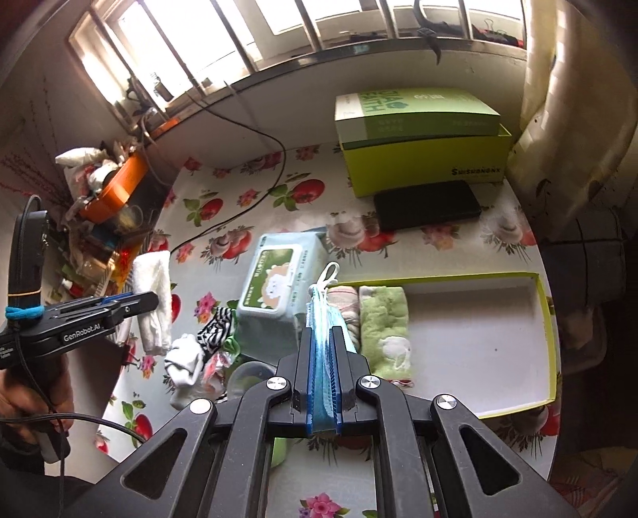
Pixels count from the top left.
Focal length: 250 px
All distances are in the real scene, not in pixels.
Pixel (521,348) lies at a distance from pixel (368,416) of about 25.7 cm.
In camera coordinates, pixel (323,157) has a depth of 49.1 cm.
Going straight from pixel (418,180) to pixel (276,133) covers 33.8 cm.
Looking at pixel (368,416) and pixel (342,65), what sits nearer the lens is pixel (368,416).
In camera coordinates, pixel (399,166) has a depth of 33.3 cm.
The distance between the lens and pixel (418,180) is 35.3 cm.
